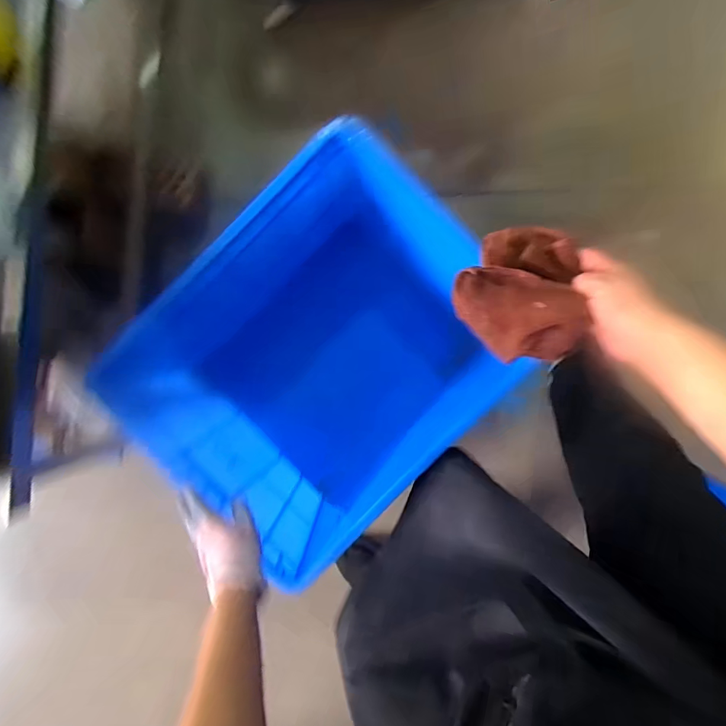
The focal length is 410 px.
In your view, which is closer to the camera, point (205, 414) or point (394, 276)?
point (205, 414)

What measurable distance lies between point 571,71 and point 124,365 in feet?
4.184

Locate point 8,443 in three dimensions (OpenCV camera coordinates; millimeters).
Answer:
(-514, 117, 595)

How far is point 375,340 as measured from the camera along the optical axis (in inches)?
45.79

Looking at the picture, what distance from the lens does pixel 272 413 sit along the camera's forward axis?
3.491 feet

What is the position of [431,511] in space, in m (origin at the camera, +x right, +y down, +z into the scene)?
(0.111, 0.238, 0.658)

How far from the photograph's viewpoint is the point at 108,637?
909 millimetres

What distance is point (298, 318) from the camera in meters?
1.051

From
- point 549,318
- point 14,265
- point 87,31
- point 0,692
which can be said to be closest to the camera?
point 549,318

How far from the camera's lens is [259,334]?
1.001 m

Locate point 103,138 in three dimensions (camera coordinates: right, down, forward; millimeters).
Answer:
(-567, -489, 895)

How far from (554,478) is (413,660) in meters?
0.622

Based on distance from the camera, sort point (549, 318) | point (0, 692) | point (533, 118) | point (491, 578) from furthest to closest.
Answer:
point (533, 118), point (0, 692), point (491, 578), point (549, 318)

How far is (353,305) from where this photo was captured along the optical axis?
1.100 metres

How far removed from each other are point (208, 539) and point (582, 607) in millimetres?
447

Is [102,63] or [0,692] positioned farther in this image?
[102,63]

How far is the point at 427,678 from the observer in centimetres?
50.9

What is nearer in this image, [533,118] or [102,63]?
[102,63]

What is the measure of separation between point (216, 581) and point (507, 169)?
1.220 m

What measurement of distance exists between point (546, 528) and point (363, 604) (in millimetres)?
321

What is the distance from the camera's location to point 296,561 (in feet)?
2.294

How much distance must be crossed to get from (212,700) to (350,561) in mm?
747

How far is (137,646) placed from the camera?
955mm
